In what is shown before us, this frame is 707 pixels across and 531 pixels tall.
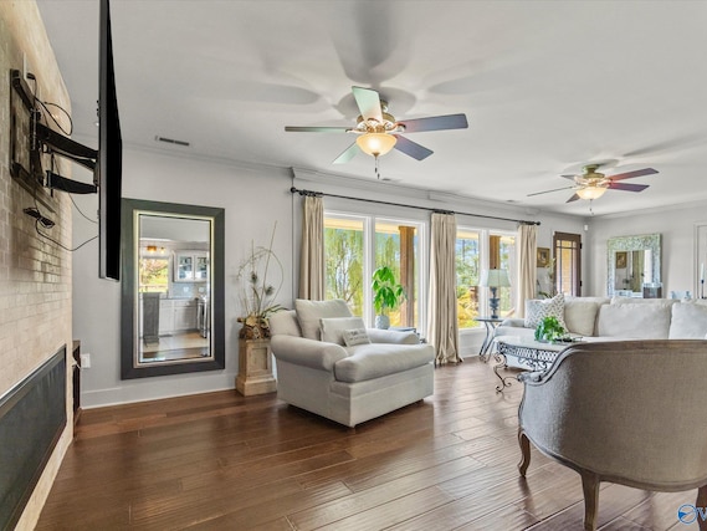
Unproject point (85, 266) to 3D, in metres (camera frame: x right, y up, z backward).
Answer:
(-2.45, -0.01, -3.69)

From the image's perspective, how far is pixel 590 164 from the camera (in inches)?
177

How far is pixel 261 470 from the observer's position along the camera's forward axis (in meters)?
2.49

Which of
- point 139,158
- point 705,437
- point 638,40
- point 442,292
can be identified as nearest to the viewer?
point 705,437

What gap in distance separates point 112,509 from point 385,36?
285cm

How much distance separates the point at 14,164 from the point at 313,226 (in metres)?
3.33

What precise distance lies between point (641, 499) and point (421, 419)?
1.59 meters

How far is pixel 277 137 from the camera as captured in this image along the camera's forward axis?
3732mm

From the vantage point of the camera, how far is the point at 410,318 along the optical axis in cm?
599

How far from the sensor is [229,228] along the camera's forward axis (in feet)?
14.4

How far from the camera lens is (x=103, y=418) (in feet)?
11.2

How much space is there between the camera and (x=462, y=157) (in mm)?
4342

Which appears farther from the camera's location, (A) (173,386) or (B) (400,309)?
(B) (400,309)

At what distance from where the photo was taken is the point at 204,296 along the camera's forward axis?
4230 millimetres

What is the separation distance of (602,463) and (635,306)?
13.3 ft

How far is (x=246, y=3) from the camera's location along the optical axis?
6.29ft

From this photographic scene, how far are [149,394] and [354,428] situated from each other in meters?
2.12

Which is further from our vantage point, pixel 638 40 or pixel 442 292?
pixel 442 292

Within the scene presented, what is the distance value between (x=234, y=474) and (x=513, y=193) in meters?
5.36

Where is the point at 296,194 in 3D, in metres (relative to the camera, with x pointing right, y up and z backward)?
(-0.68, 0.84, -4.80)

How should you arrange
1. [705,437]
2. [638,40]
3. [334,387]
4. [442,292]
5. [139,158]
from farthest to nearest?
[442,292]
[139,158]
[334,387]
[638,40]
[705,437]

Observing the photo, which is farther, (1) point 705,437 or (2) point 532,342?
(2) point 532,342

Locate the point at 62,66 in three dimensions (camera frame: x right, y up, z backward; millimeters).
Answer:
(-1763, 1206, -2452)
